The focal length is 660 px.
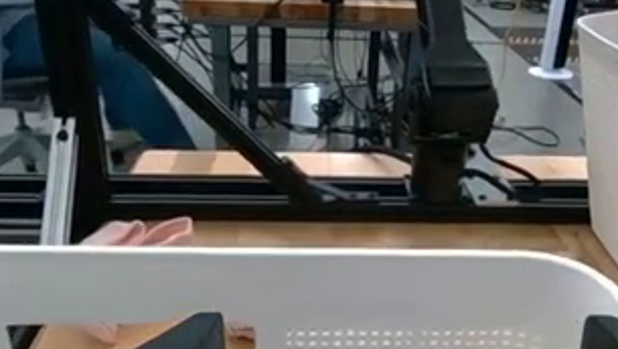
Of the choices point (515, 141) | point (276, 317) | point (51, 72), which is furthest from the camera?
point (515, 141)

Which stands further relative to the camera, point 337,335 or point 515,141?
point 515,141

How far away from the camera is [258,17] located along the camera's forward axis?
6.322 feet

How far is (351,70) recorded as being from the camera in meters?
3.168

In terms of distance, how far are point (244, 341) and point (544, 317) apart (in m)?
0.334

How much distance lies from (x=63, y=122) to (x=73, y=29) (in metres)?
0.089

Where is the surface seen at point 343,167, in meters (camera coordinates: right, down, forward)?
(0.044, -0.008, 0.825)

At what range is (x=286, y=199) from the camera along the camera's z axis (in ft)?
2.311

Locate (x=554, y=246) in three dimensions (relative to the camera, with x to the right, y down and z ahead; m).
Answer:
(0.249, 0.073, 0.652)

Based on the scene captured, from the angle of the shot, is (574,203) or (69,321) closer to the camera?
(69,321)

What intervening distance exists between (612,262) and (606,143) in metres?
0.123

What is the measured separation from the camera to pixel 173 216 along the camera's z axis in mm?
697

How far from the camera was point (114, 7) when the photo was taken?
0.609m

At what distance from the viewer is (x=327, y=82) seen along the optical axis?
3150 mm

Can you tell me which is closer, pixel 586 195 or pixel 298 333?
pixel 298 333

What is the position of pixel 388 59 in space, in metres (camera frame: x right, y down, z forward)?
(0.323, -0.457, 2.695)

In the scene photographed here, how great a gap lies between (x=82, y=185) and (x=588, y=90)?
49.3cm

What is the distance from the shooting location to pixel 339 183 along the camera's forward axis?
741mm

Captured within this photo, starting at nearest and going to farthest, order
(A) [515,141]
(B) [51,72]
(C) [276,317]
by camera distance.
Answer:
(C) [276,317] < (B) [51,72] < (A) [515,141]

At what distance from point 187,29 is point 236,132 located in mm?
1446

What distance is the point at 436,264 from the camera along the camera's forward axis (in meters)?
0.205

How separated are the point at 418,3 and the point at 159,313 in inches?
21.40

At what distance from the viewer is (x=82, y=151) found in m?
0.656
